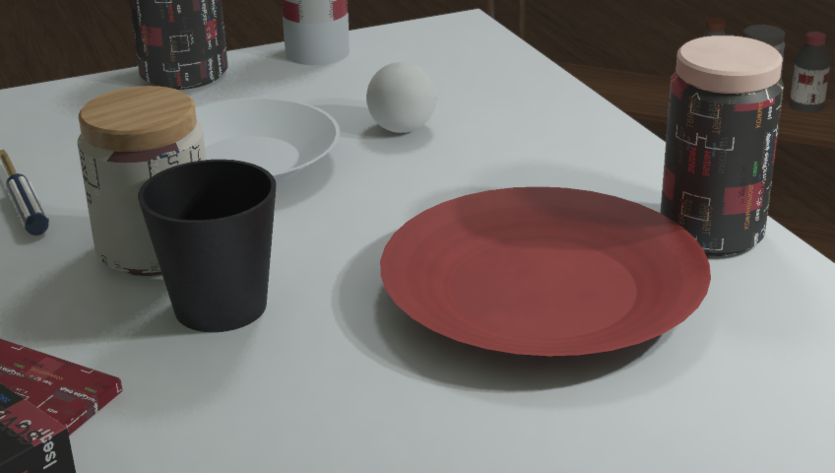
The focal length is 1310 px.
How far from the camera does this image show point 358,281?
86.6 cm

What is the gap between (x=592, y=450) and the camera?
2.324ft

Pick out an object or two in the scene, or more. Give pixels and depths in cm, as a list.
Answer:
- screwdriver [25, 199]: 94.2 cm
- ball [401, 97]: 102.9 cm

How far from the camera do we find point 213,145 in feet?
3.424

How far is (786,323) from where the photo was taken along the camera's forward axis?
811mm

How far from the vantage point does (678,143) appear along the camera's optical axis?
85.7 cm

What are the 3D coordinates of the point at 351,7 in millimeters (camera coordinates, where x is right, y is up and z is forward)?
(-171, 589, 3371)

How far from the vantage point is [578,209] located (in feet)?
2.995

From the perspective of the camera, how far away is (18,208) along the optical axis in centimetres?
94.1

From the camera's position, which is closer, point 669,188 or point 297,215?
point 669,188

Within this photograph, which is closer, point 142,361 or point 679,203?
point 142,361

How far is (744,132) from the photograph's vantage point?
833 mm

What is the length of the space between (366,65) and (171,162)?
0.386 metres

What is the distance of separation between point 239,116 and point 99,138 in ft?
0.803

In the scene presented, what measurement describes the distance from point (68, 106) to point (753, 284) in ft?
1.980

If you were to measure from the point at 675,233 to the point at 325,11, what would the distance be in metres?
0.442

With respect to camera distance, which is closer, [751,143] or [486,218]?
[751,143]

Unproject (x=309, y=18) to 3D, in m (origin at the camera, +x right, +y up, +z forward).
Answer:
(-0.097, 0.195, 1.174)
